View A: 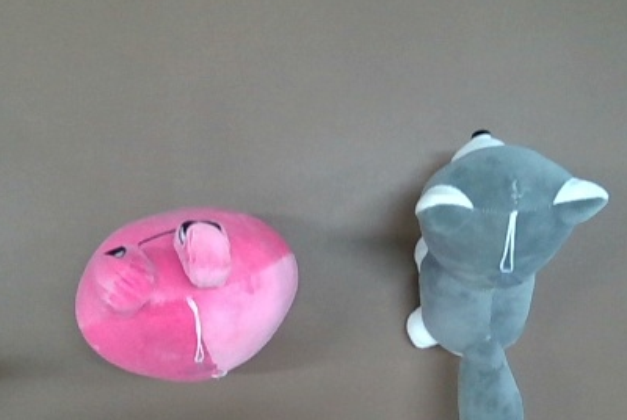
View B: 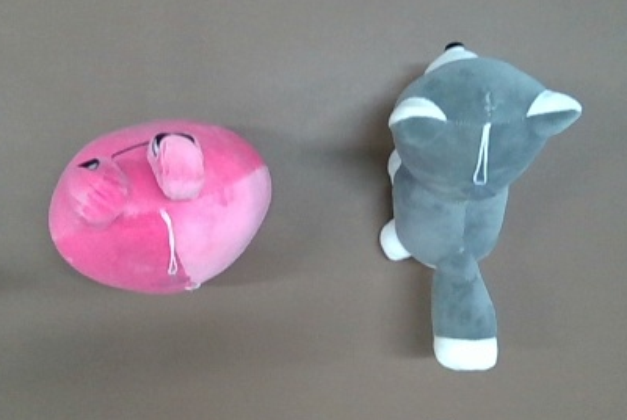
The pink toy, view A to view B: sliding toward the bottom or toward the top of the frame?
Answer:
toward the top
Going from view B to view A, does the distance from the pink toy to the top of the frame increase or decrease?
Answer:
increase
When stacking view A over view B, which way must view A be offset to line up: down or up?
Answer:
up
